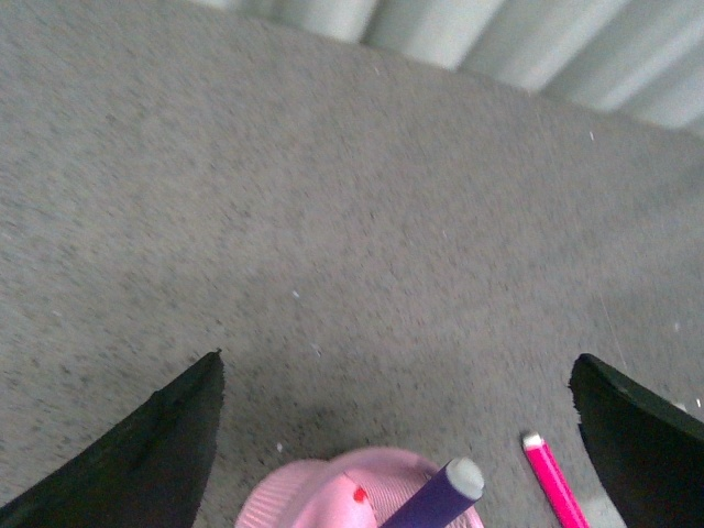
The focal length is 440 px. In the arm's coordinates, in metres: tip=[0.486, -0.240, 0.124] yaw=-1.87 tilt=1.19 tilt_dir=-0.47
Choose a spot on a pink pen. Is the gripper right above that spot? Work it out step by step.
Pink pen: at (539, 453)
Spot straight below the gripper: (230, 488)
Gap right in the picture ≈ 0.208 m
Gap up in the picture ≈ 0.036 m
Picture right, in the arm's axes = (cos(yaw), sin(yaw)) = (cos(-1.87), sin(-1.87)) = (-0.295, -0.956)
Picture up, in the arm's axes = (-sin(yaw), cos(yaw)) = (0.956, -0.295)
Move = gap right × picture right + gap up × picture up = 0.208 × (-0.295, -0.956) + 0.036 × (0.956, -0.295) = (-0.027, -0.209) m
New position = tip + move = (0.486, -0.240) + (-0.027, -0.209) = (0.459, -0.449) m
Length of the move = √((-0.027)² + (-0.209)²) = 0.211 m
Lined up (within 0.02 m)? 0.211 ≥ 0.02, so no
